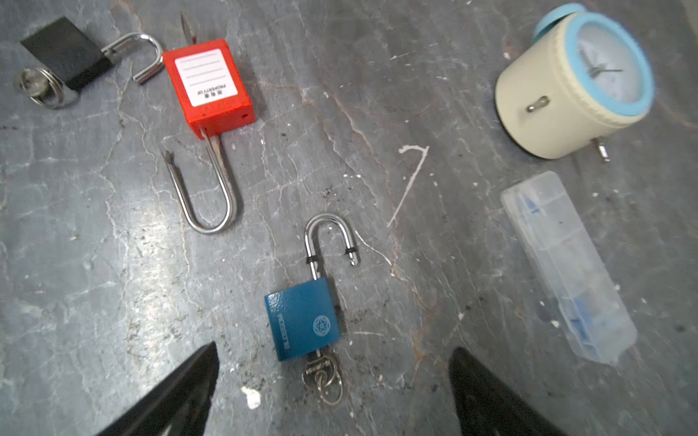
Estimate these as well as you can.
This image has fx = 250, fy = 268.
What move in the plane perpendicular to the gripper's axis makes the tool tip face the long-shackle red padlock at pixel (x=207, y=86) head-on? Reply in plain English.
7.3 centimetres to the left and 8.6 centimetres up, then it's aligned.
